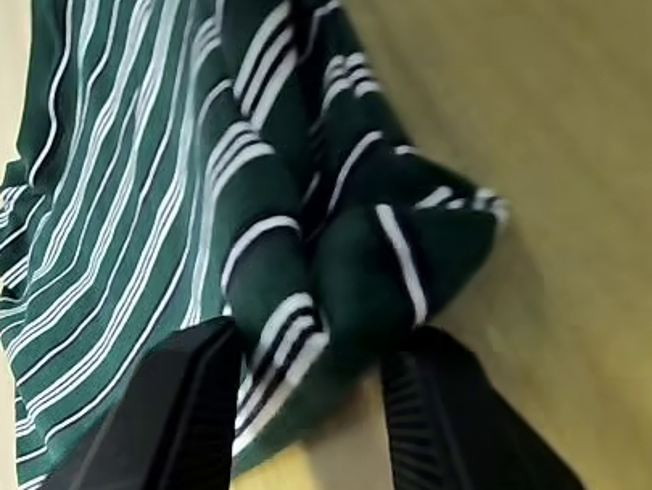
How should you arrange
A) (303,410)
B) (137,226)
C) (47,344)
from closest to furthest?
(303,410), (137,226), (47,344)

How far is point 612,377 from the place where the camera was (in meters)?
0.075

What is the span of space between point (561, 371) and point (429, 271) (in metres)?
0.026

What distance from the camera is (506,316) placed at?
0.083 meters

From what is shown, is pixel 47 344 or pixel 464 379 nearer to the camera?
pixel 464 379

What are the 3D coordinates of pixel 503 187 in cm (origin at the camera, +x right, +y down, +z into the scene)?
(3.0, -1.0, 8.7)

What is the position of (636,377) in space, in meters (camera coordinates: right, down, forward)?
(0.045, 0.020, 0.073)

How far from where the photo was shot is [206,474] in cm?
6.8

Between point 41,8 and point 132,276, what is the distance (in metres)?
0.163

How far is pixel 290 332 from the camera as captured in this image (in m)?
0.081

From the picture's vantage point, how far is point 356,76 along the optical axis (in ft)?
0.339

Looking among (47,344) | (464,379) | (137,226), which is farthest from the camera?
(47,344)

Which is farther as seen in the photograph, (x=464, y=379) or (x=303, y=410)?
(x=303, y=410)

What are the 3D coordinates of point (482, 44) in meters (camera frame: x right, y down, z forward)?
(0.028, -0.037, 0.095)

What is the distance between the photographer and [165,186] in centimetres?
16.5

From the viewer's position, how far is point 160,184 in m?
0.168

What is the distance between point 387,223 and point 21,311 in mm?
247

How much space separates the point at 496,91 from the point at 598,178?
0.94 inches

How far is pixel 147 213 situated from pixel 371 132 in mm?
106

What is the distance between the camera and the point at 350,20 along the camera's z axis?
10.9 centimetres

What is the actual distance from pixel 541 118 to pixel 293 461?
92 millimetres

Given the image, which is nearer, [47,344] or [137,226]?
[137,226]

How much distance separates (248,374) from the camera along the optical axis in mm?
88
